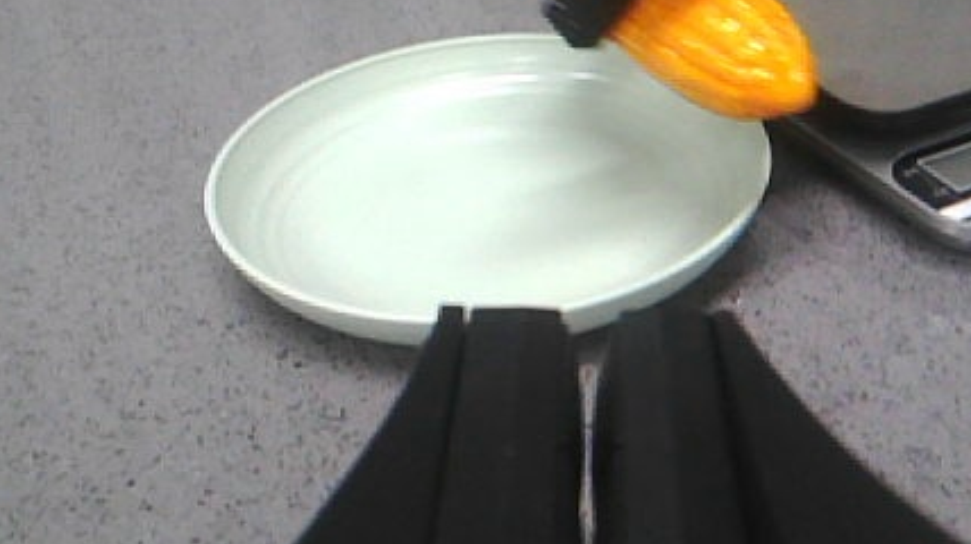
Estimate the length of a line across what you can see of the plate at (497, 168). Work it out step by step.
Actual size ≈ 19.0 cm
Opposite edges: (205, 208), (768, 165)
Size in the image = √((768 - 205)² + (208 - 165)²) = 565 px
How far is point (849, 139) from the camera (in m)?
0.40
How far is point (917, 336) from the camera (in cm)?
34.1
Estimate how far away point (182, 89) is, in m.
0.52
